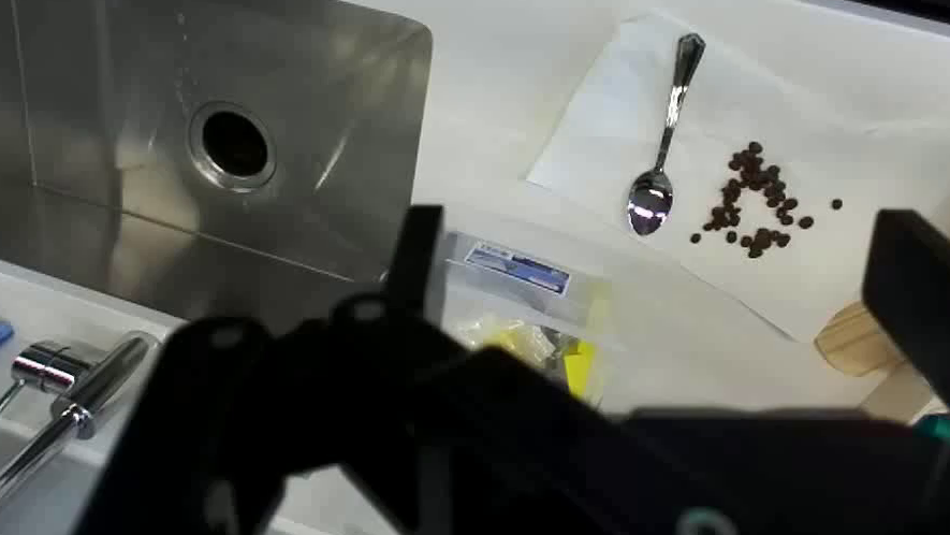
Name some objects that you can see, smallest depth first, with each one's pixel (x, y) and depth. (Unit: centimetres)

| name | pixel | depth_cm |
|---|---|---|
| metal spoon | [649, 202] | 63.9 |
| clear plastic container | [553, 316] | 69.8 |

